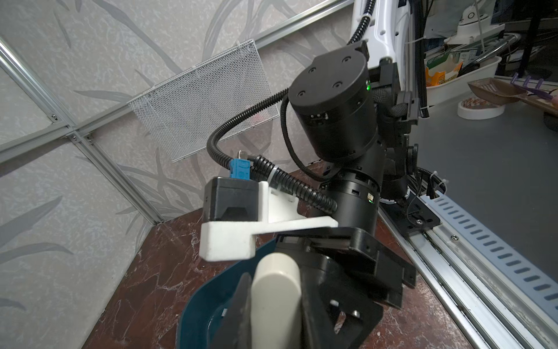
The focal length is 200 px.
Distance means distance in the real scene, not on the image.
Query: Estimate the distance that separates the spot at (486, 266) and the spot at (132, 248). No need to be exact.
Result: 88 centimeters.
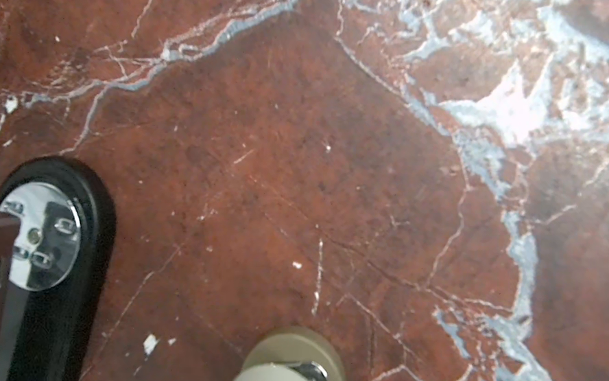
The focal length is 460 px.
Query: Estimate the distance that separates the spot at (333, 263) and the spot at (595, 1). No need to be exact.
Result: 9 centimeters.
